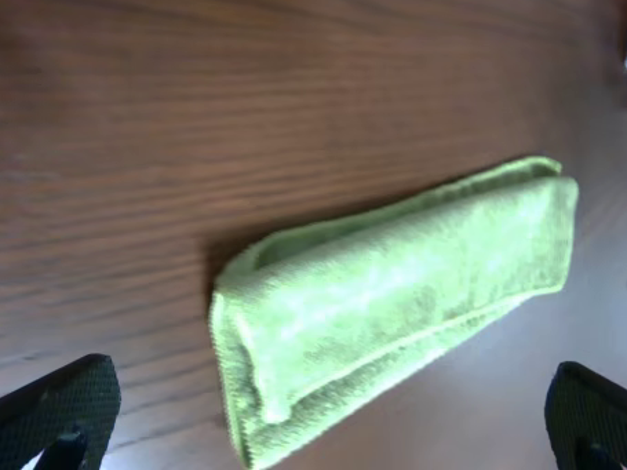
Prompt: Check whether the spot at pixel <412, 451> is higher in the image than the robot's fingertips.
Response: No.

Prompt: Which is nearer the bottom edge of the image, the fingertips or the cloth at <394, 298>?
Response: The fingertips.

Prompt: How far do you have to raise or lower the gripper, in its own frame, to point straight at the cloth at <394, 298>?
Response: Down 8.3 centimetres.

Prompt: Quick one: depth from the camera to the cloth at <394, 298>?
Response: 26.2 centimetres.

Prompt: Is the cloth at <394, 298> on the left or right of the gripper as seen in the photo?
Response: Right.

